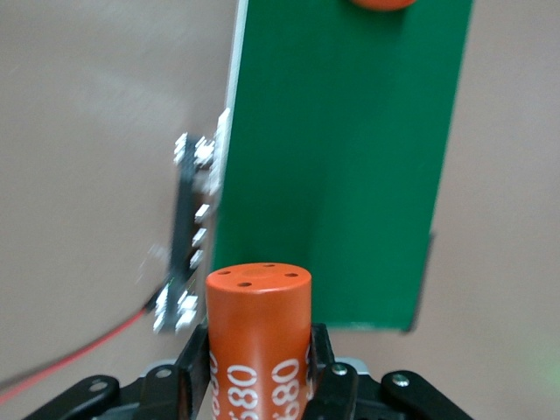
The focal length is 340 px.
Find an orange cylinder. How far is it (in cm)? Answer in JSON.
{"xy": [257, 302], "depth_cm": 12.2}
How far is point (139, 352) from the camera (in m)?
0.268
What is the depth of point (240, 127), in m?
0.197
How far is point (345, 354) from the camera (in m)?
0.317
